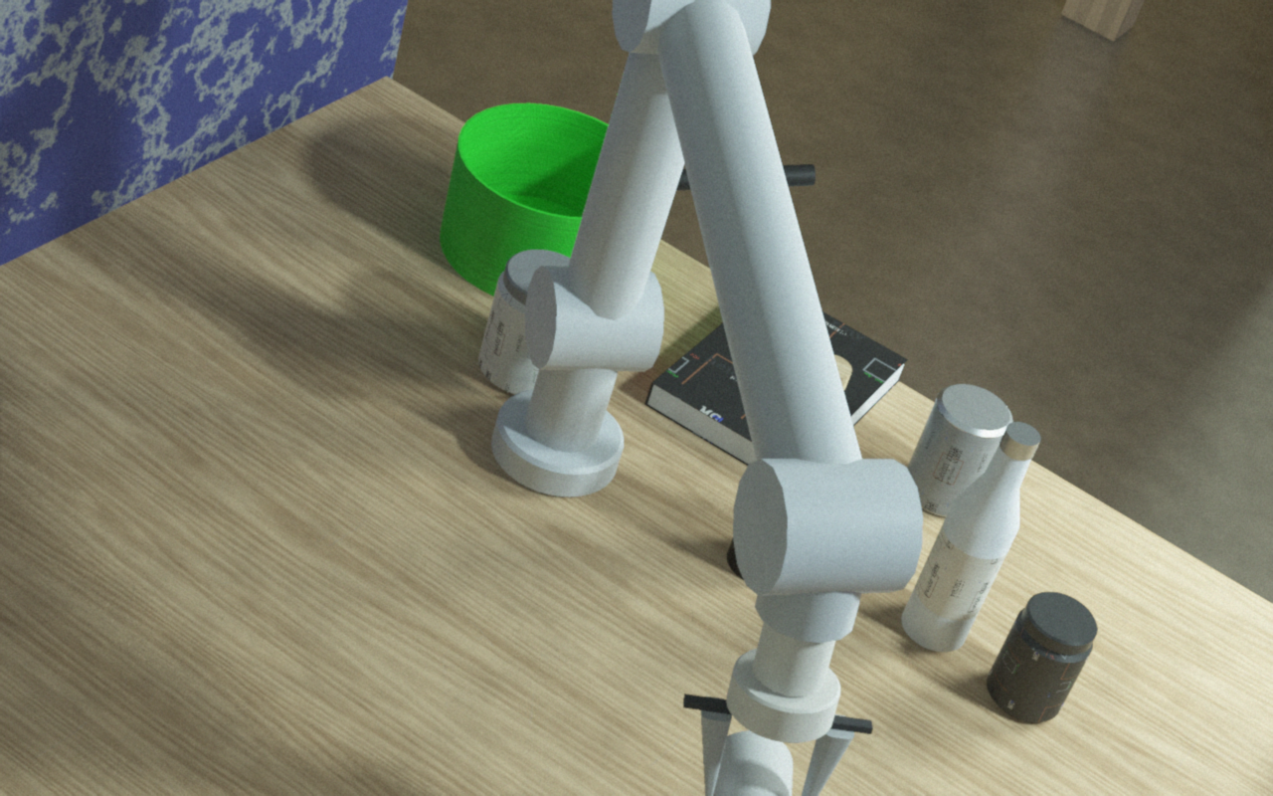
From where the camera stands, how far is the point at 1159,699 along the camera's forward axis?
6.375ft

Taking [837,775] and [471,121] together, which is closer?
[837,775]

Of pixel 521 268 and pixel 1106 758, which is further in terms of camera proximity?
pixel 521 268

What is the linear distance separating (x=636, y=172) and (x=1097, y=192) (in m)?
2.355

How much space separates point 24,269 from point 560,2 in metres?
2.128

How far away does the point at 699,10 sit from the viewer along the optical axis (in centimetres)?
164.7

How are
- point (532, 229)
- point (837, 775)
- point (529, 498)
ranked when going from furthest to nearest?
point (532, 229) → point (529, 498) → point (837, 775)

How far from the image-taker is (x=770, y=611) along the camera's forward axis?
145.8cm

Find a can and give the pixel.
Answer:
(956, 444)

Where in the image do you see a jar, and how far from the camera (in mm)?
[1042,657], 1827 mm

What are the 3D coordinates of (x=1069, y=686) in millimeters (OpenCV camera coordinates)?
(368, 245, 1855)

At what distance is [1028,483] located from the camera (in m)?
2.142

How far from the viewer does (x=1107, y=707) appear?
1.918 meters

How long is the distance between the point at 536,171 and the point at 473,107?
1405 millimetres

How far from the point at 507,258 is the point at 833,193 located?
168.0 cm

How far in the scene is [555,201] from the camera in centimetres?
231.0

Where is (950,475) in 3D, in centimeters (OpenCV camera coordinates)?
(29.2, 7.2, 203.2)

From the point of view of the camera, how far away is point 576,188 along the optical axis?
229.4 cm

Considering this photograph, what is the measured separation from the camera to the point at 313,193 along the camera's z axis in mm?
2224
